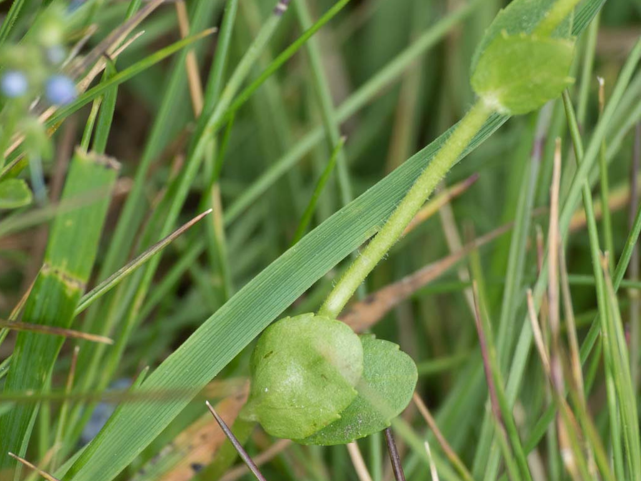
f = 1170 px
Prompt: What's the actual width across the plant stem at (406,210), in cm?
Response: 0.2 cm

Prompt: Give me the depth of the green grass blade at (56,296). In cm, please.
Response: 10.8 cm

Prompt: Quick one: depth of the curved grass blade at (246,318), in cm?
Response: 12.0 cm

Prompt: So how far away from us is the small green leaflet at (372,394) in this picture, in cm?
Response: 11.1 cm

